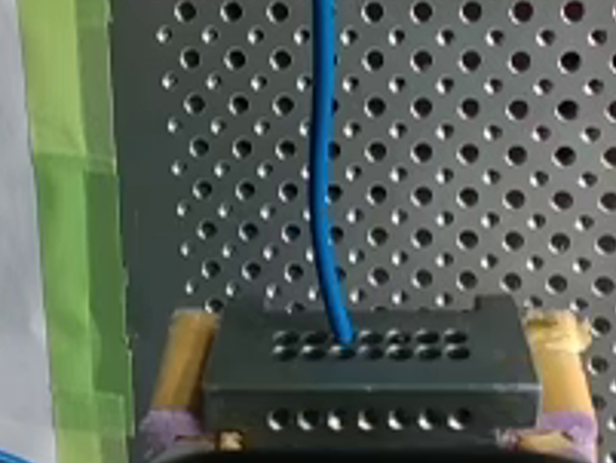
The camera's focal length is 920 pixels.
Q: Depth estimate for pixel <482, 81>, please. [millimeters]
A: 377
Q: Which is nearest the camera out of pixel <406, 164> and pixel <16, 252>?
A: pixel <406, 164>
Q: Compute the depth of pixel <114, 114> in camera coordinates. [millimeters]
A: 417
